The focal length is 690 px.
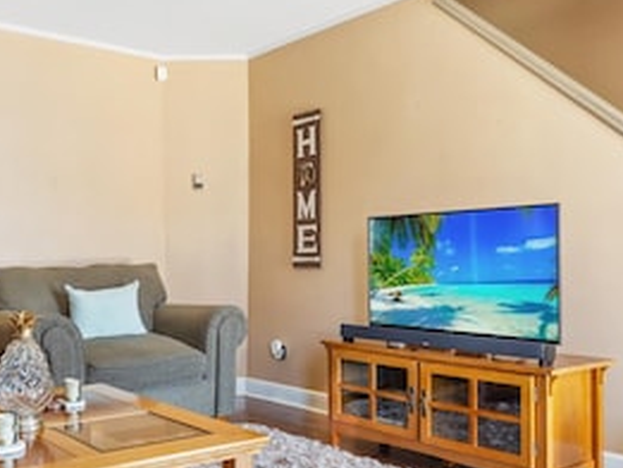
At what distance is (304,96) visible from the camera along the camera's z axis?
4.45 meters

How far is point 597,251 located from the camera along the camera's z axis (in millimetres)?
3269

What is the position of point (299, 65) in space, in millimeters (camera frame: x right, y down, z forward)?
(-111, -1071, 4489)

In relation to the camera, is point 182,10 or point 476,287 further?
point 182,10

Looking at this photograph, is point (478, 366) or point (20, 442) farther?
point (478, 366)

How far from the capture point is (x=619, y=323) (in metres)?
3.21

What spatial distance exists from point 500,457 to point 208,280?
2.40 metres

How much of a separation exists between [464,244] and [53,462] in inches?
85.0

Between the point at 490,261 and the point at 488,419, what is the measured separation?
67 cm

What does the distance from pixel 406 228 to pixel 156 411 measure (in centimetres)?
174

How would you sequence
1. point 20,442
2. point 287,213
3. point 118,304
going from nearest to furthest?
point 20,442 → point 118,304 → point 287,213

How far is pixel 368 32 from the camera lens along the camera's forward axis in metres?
4.14

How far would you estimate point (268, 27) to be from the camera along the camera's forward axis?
435 centimetres

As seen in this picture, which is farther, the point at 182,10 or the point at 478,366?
the point at 182,10

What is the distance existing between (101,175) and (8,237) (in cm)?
77

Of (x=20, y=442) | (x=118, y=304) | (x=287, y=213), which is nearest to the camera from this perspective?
(x=20, y=442)

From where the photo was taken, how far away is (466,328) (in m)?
3.18

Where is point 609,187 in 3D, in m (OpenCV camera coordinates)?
(1.21, -0.19, 3.24)

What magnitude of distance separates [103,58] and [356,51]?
1.67 meters

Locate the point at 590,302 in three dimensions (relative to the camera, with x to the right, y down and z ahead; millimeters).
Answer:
(1158, 297, 3286)

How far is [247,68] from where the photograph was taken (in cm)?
482

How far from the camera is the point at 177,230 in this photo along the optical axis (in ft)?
15.5

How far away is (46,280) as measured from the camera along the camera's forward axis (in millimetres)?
3775
